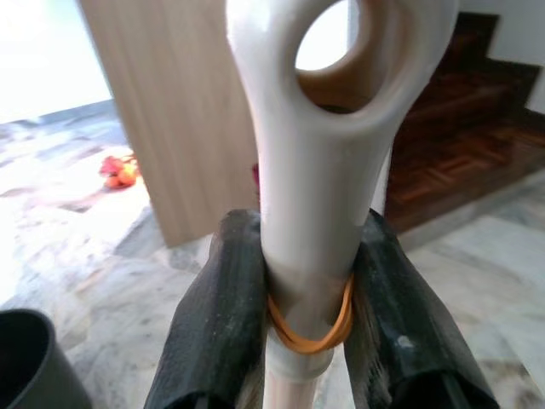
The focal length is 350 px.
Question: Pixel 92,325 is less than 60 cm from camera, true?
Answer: No

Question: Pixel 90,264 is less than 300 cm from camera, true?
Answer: Yes

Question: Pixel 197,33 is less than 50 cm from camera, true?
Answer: No

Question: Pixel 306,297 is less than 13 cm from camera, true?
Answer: Yes

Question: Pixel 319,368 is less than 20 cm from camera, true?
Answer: Yes

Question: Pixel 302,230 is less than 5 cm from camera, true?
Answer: No

